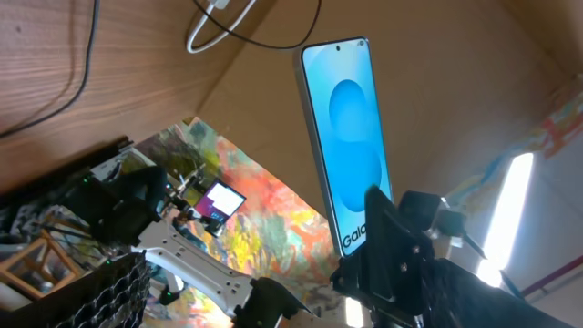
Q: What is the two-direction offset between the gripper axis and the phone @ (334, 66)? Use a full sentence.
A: The planar move that aligns the end effector with the phone is 0.028m right and 0.045m up.
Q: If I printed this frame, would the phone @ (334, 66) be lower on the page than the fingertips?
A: No.
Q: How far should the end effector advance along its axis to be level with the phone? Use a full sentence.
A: In the pointing direction, the distance still to close between the jaws and the phone is 0.126m.
